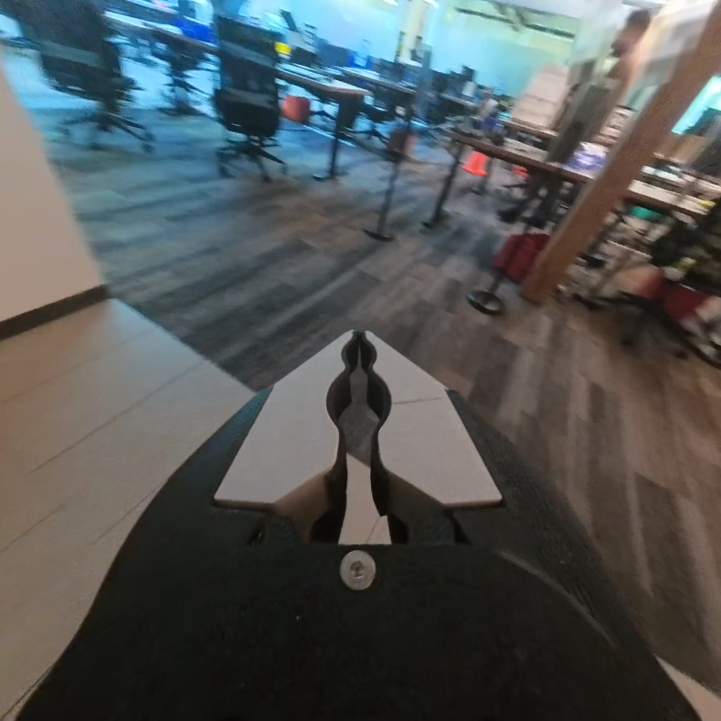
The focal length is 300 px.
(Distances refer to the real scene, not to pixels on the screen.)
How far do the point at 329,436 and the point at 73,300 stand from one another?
176.7 cm

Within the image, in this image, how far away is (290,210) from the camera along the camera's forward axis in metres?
2.540

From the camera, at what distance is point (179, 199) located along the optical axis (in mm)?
2283

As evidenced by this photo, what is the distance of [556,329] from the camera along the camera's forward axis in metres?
2.055

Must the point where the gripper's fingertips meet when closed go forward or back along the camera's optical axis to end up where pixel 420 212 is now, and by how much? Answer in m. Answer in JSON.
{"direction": "forward", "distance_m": 3.014}

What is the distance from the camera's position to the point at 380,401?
0.101 metres

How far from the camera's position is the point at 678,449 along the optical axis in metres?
1.480

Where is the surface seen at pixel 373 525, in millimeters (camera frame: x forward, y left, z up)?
(957, -41, -522)

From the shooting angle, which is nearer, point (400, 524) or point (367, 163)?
point (400, 524)

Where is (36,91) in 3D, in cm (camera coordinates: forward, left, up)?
(333.5, 356.6, 296.6)

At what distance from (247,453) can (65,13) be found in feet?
12.261

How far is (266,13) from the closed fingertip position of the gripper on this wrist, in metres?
5.886

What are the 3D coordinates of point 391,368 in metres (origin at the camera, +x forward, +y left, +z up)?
(0.106, -0.011, -0.003)

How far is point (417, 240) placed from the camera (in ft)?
8.667

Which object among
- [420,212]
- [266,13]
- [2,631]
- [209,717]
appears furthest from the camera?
[266,13]

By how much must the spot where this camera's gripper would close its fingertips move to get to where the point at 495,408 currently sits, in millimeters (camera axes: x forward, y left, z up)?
(1281, -642, -239)

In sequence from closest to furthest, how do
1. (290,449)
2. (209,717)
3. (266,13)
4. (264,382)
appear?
(209,717) → (290,449) → (264,382) → (266,13)

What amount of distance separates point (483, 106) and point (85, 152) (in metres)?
3.283

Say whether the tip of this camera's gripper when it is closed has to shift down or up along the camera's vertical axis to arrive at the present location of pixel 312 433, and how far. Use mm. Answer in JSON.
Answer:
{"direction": "down", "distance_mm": 33}

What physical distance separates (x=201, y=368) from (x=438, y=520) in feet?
4.467

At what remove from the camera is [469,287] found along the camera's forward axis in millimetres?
2219

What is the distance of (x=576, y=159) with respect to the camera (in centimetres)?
224.3

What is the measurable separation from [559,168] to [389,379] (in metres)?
2.801

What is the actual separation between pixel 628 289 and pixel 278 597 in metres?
3.756

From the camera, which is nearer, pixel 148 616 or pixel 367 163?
pixel 148 616

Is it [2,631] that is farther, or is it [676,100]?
[676,100]

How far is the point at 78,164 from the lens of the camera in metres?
2.350
